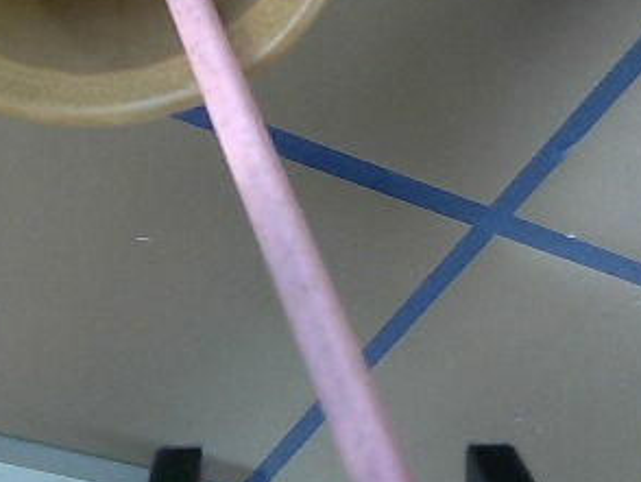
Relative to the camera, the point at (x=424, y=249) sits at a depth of 37.3 centimetres.
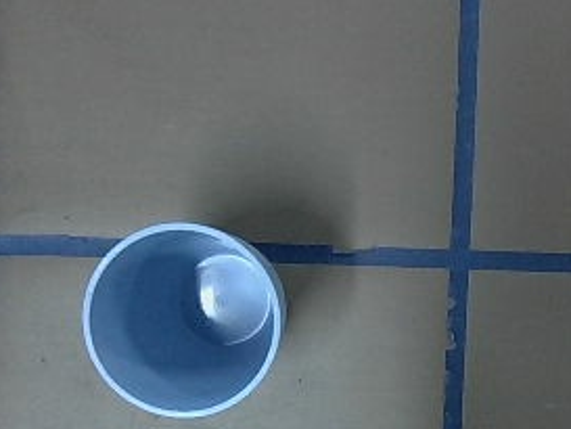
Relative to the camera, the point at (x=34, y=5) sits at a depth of 50.5 centimetres.
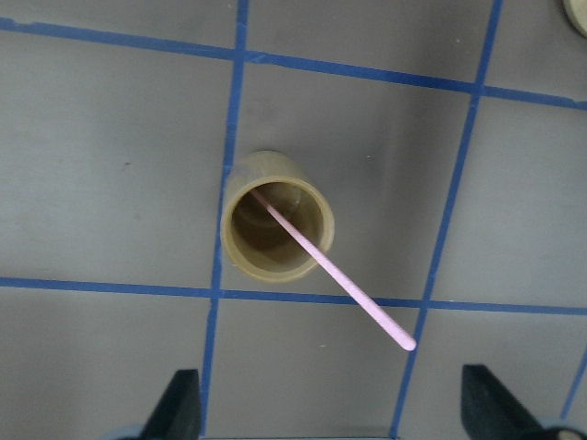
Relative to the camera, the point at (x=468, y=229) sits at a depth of 46.8 centimetres.
